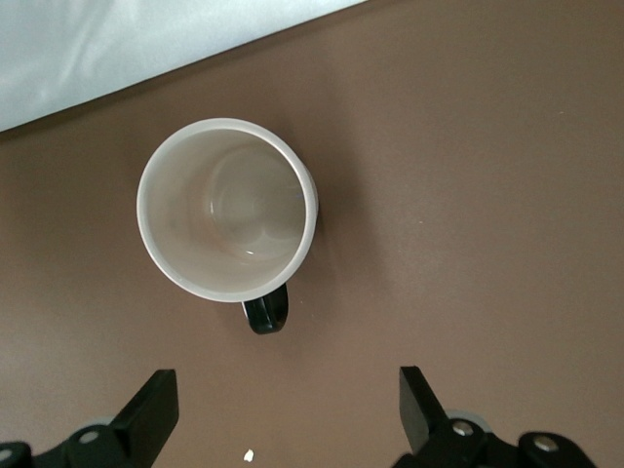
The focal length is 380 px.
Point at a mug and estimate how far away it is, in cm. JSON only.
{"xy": [226, 209], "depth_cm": 28.4}
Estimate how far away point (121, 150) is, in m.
0.285
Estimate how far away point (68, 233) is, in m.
0.297
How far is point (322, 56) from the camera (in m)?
0.265
